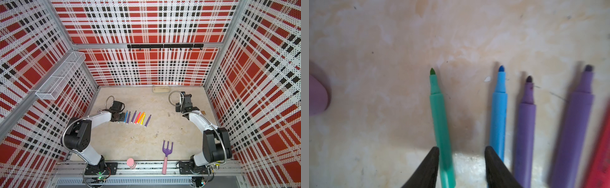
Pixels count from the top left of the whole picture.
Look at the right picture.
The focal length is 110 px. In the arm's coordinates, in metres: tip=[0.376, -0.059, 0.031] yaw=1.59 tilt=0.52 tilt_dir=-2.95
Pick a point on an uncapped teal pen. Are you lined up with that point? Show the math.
Uncapped teal pen: at (439, 123)
Going straight down, the gripper lands at: (462, 142)
Error right in the picture ≈ -0.025 m
Error up in the picture ≈ 0.021 m
Picture right, in the arm's axes = (cos(yaw), sin(yaw)) = (cos(1.59), sin(1.59)) = (-0.019, 1.000)
Picture up, in the arm's axes = (-sin(yaw), cos(yaw)) = (-1.000, -0.019)
Move = error right × picture right + error up × picture up = -0.025 × (-0.019, 1.000) + 0.021 × (-1.000, -0.019) = (-0.021, -0.025) m
New position = tip + move = (0.376, -0.059) + (-0.021, -0.025) = (0.355, -0.084) m
Length of the move = √((-0.021)² + (-0.025)²) = 0.033 m
Lined up (within 0.02 m)? 0.033 ≥ 0.02, so no
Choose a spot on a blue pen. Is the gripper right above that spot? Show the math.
Blue pen: at (498, 117)
Going straight down, the gripper lands at: (462, 142)
Error right in the picture ≈ 0.036 m
Error up in the picture ≈ 0.029 m
Picture right, in the arm's axes = (cos(yaw), sin(yaw)) = (cos(1.59), sin(1.59)) = (-0.019, 1.000)
Picture up, in the arm's axes = (-sin(yaw), cos(yaw)) = (-1.000, -0.019)
Move = error right × picture right + error up × picture up = 0.036 × (-0.019, 1.000) + 0.029 × (-1.000, -0.019) = (-0.030, 0.035) m
New position = tip + move = (0.376, -0.059) + (-0.030, 0.035) = (0.346, -0.024) m
Length of the move = √((-0.030)² + 0.035²) = 0.046 m
Lined up (within 0.02 m)? 0.046 ≥ 0.02, so no
